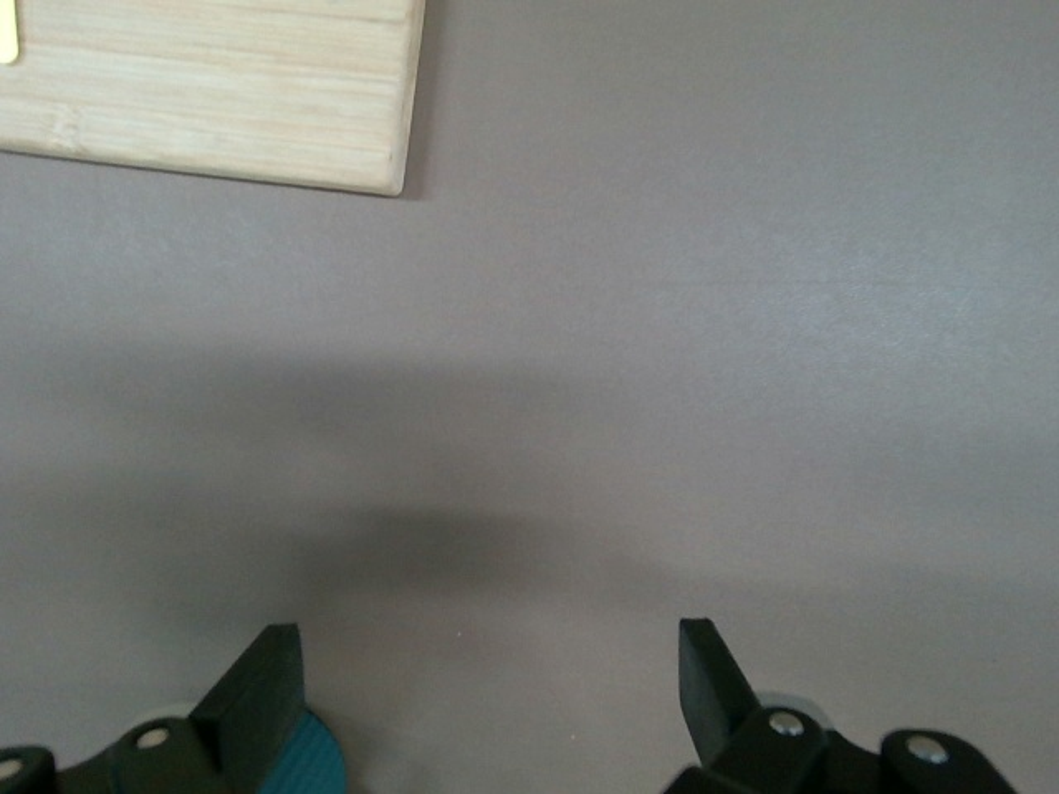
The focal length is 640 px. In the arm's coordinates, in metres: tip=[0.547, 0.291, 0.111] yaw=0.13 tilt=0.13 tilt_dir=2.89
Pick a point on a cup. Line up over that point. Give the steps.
Cup: pixel (313, 760)
Where the gripper would land: (537, 519)
Offset right in the image ≈ -0.095 m
Offset up in the image ≈ -0.102 m
Image right, in the arm's axes = (cos(yaw), sin(yaw)) = (cos(0.13), sin(0.13)) = (0.992, 0.130)
Image up, in the arm's axes = (-sin(yaw), cos(yaw)) = (-0.130, 0.992)
Move = offset right × image right + offset up × image up = -0.095 × (0.992, 0.130) + (-0.102) × (-0.130, 0.992) = (-0.081, -0.114) m
Goal = tip + move = (0.547, 0.291) + (-0.081, -0.114) = (0.466, 0.177) m
Distance to move = √((-0.081)² + (-0.114)²) = 0.140 m
Lined up already (within 0.02 m)? 0.140 ≥ 0.02, so no
